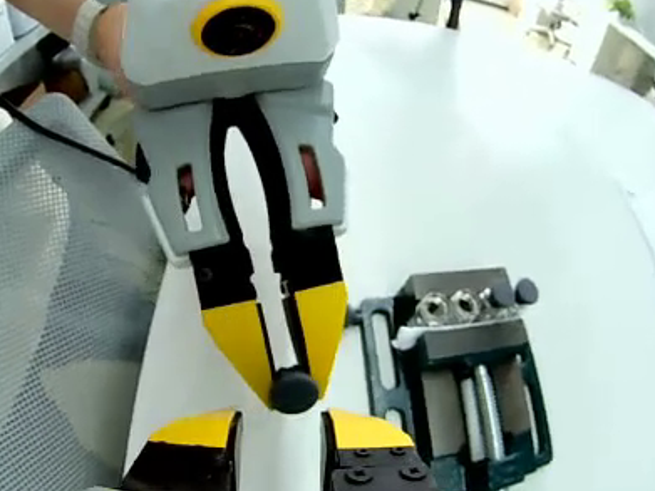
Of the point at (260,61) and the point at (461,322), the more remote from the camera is the point at (461,322).
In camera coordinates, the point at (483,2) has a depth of 3398 mm.
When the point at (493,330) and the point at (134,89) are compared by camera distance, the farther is the point at (493,330).
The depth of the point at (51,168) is 193 mm.
